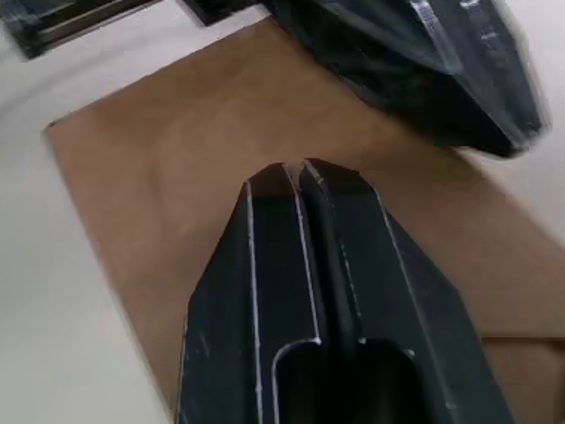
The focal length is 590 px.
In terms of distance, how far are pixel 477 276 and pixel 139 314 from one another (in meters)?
0.06

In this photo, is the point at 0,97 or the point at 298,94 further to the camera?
the point at 0,97

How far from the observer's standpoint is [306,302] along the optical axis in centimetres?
6.5

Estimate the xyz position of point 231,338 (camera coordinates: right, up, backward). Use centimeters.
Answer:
(-0.6, -1.3, -6.3)

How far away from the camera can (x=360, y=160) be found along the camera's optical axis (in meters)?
0.11

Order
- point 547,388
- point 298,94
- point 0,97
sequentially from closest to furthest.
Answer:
point 547,388 → point 298,94 → point 0,97

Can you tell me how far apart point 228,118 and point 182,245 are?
3.0cm

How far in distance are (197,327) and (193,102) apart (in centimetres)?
7.0

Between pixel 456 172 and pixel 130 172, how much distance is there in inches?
2.51

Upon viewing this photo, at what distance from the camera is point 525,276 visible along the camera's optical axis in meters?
0.10

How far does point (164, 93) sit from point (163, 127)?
0.01 meters

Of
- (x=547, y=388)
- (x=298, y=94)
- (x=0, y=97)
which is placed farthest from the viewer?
(x=0, y=97)

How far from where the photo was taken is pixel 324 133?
0.12 meters

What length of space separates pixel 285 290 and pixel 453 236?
49 millimetres

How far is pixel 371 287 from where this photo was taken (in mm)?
67

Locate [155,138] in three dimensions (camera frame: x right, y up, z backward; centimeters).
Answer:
(-2.7, 1.5, -12.0)

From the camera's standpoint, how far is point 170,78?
12.9cm

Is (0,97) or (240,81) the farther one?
(0,97)

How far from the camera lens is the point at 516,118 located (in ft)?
0.30

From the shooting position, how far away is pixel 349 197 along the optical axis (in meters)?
0.08

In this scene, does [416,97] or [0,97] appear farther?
[0,97]

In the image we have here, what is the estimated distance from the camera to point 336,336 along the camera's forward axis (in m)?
0.07

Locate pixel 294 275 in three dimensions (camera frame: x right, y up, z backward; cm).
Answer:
(0.1, -0.7, -6.8)
